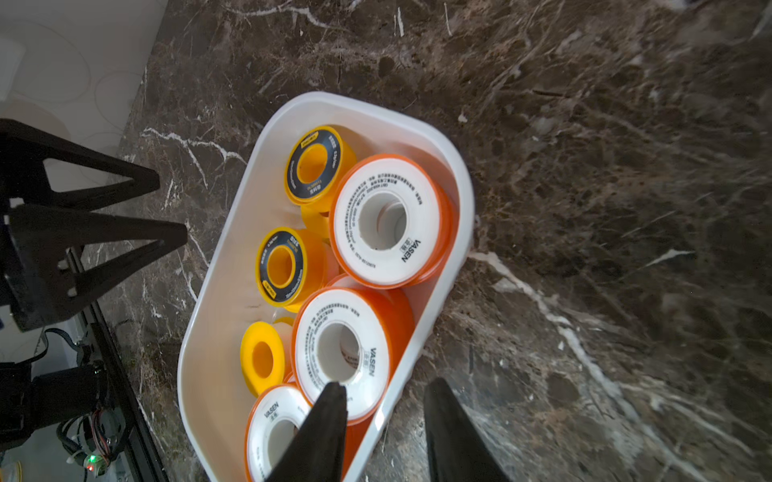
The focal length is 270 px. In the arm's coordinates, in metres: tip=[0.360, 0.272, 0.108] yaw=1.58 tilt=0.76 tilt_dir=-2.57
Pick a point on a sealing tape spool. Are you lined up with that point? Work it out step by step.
Sealing tape spool: at (392, 221)
Where the gripper would land if it went straight down: (451, 342)
Error right in the image ≈ -0.022 m
Error up in the image ≈ 0.070 m
Image right, in the arm's axes = (cos(yaw), sin(yaw)) = (cos(1.58), sin(1.58)) = (-0.009, 1.000)
Image up, in the arm's axes = (-sin(yaw), cos(yaw)) = (-1.000, -0.009)
Move = error right * image right + error up * image up = -0.022 * (-0.009, 1.000) + 0.070 * (-1.000, -0.009) = (-0.070, -0.023) m
Target = tip + move = (0.360, 0.272) + (-0.070, -0.023) = (0.290, 0.249) m
Distance to move = sqrt((-0.070)^2 + (-0.023)^2) = 0.074 m
Lined up (within 0.02 m)? 0.074 >= 0.02, so no
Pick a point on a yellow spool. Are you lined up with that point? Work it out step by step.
Yellow spool: at (323, 158)
Where the gripper would land if it went straight down: (451, 342)
Error right in the image ≈ -0.076 m
Error up in the image ≈ 0.118 m
Image right, in the arm's axes = (cos(yaw), sin(yaw)) = (cos(1.58), sin(1.58)) = (-0.009, 1.000)
Image up, in the arm's axes = (-sin(yaw), cos(yaw)) = (-1.000, -0.009)
Move = error right * image right + error up * image up = -0.076 * (-0.009, 1.000) + 0.118 * (-1.000, -0.009) = (-0.117, -0.077) m
Target = tip + move = (0.360, 0.272) + (-0.117, -0.077) = (0.243, 0.195) m
Distance to move = sqrt((-0.117)^2 + (-0.077)^2) = 0.140 m
Lined up (within 0.02 m)? 0.140 >= 0.02, so no
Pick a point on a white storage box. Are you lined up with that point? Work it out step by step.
White storage box: at (215, 397)
Where the gripper would land if it went straight down: (451, 342)
Error right in the image ≈ -0.180 m
Error up in the image ≈ -0.049 m
Image right, in the arm's axes = (cos(yaw), sin(yaw)) = (cos(1.58), sin(1.58)) = (-0.009, 1.000)
Image up, in the arm's axes = (-sin(yaw), cos(yaw)) = (-1.000, -0.009)
Move = error right * image right + error up * image up = -0.180 * (-0.009, 1.000) + (-0.049) * (-1.000, -0.009) = (0.051, -0.180) m
Target = tip + move = (0.360, 0.272) + (0.051, -0.180) = (0.411, 0.092) m
Distance to move = sqrt(0.051^2 + (-0.180)^2) = 0.187 m
Lined up (within 0.02 m)? 0.187 >= 0.02, so no
